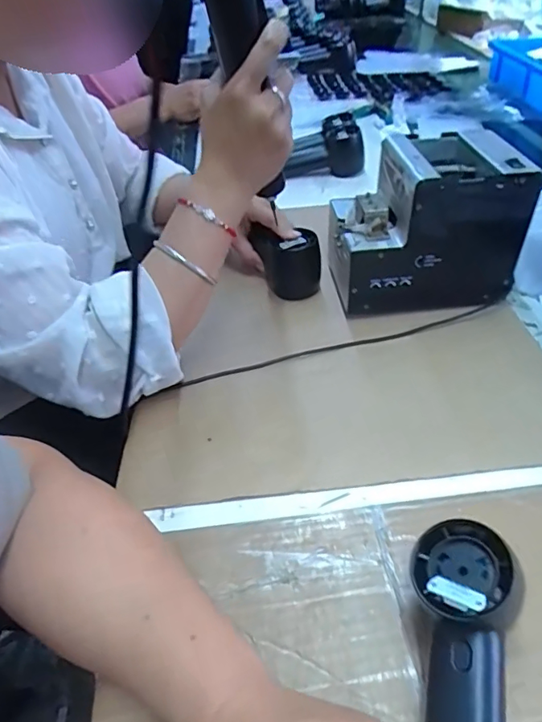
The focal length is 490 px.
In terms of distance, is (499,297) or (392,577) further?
(499,297)

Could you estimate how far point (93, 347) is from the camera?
1.309ft

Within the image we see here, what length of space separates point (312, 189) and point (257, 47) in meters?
0.514

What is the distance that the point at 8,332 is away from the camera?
0.388 meters

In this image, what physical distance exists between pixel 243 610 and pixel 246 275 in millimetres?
424

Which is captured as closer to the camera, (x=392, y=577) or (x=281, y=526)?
(x=392, y=577)

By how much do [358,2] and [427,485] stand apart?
7.980 feet

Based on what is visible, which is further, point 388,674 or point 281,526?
point 281,526

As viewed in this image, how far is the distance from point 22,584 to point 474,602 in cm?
25.5

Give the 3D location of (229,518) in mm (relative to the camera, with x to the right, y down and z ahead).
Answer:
(-31, 121, 367)

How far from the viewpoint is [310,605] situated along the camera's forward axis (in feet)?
1.016

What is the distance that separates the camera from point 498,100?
1.104 metres

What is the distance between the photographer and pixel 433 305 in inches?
21.25

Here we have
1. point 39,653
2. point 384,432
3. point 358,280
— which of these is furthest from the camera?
point 39,653

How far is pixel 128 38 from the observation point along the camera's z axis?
46.4 cm

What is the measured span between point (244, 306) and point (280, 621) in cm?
37.4

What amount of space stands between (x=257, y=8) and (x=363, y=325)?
0.957 feet

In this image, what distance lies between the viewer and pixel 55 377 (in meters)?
0.412

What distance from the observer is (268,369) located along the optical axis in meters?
0.496

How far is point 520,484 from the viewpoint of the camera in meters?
0.368

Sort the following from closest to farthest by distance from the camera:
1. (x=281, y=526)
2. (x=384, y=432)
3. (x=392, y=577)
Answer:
(x=392, y=577)
(x=281, y=526)
(x=384, y=432)

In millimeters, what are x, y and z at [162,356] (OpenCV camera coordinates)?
(-91, -2, 421)

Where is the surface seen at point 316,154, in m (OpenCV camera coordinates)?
(0.079, -0.345, 0.858)
